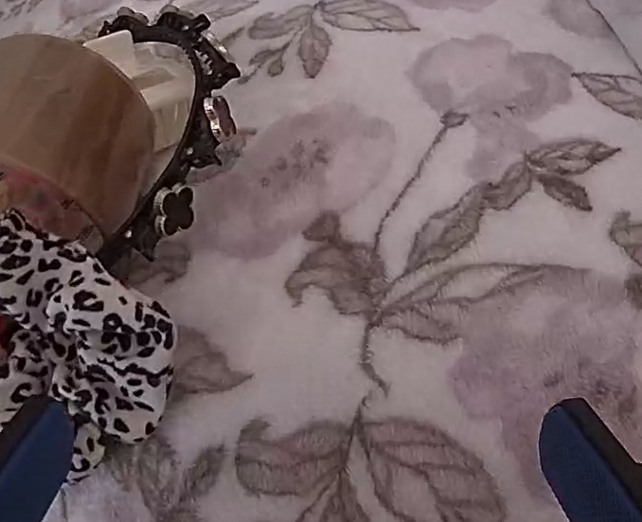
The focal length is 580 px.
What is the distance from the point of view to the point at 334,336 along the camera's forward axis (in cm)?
17.0

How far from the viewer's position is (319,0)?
0.26 meters

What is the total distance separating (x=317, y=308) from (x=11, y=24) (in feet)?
1.21

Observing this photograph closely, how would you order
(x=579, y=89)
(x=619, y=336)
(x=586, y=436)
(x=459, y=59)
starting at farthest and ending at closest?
(x=459, y=59) > (x=579, y=89) > (x=619, y=336) > (x=586, y=436)

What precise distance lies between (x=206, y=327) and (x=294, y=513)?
0.07m

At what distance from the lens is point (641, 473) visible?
0.260ft

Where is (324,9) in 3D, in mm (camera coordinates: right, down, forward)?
(2, -117, 255)

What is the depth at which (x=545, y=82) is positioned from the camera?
195 mm

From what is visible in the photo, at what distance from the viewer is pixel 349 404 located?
0.517 ft

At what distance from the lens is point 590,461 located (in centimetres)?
8.8

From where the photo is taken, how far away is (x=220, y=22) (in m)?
0.28

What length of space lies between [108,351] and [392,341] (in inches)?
3.15

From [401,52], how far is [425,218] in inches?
3.26

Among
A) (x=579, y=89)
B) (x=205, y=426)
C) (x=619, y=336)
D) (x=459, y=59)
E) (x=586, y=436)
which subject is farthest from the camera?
(x=459, y=59)

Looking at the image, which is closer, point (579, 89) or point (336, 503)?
point (336, 503)

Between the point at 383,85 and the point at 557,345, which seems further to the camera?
the point at 383,85

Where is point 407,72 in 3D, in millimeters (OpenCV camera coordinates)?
(34, -73, 217)

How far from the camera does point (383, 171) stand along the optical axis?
19.6cm

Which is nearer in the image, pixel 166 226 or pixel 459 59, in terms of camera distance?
pixel 166 226

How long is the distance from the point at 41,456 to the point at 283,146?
150 millimetres

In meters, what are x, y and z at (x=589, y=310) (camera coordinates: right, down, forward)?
(0.075, 0.014, 0.150)

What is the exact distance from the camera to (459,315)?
6.37 inches

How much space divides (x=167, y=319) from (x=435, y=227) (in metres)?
0.09
